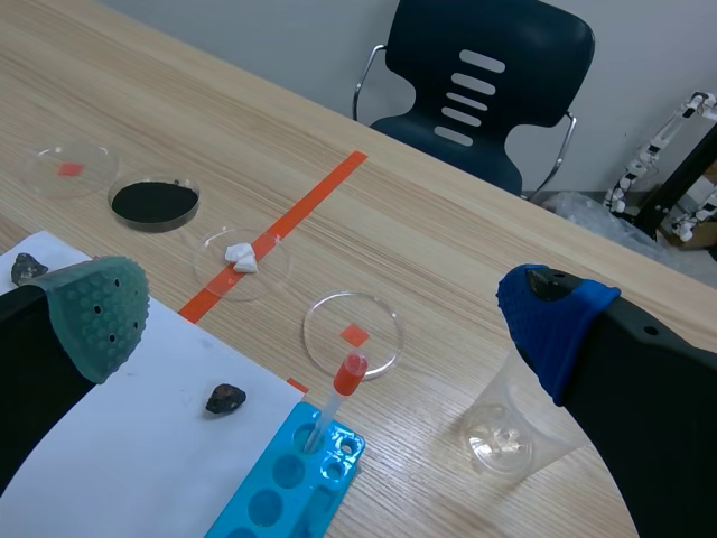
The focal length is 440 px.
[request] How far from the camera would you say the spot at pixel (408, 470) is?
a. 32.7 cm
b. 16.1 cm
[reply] a
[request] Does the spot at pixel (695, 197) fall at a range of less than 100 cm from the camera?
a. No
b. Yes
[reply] a
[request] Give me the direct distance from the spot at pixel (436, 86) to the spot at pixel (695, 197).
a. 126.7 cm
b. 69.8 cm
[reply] a
